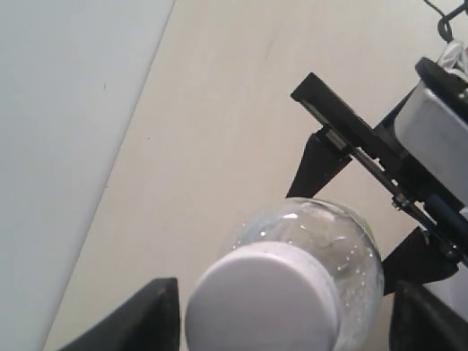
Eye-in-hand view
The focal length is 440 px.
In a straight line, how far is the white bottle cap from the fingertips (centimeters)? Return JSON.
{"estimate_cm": 1.9}
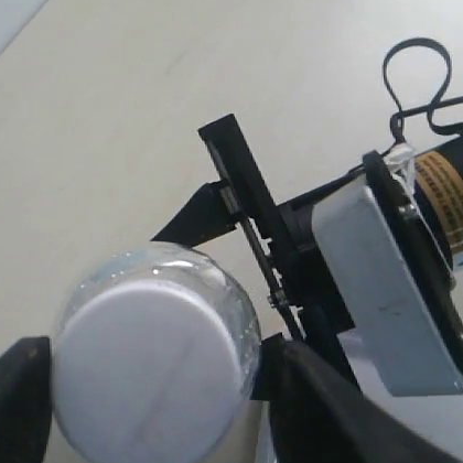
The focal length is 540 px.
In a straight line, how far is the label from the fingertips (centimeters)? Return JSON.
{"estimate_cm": 16.5}
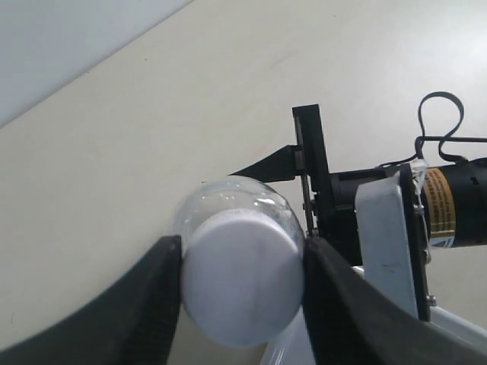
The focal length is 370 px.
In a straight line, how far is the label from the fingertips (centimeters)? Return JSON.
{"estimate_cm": 16.8}
